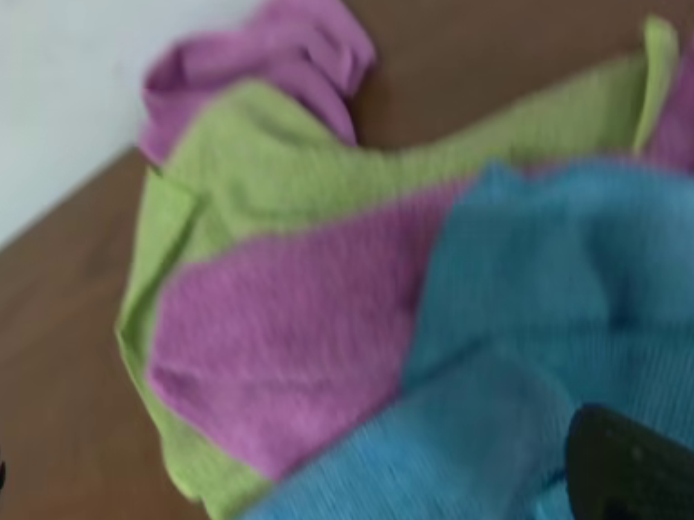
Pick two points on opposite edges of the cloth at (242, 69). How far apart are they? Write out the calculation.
True span ≈ 15.2 cm
Edge pixels: (146, 79), (373, 56)
Apparent span = sqrt((373 - 146)^2 + (79 - 56)^2) = 228 px
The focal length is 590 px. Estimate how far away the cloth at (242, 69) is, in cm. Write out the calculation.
Distance = focal length * true span / apparent span = 590 * 15.2 / 228 = 39.3 cm
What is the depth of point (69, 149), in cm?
45.0
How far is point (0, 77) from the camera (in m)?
0.401
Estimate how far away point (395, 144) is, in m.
0.323
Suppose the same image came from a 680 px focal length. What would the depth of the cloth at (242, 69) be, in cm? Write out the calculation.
Distance = focal length * true span / apparent span = 680 * 15.2 / 228 = 45.3 cm
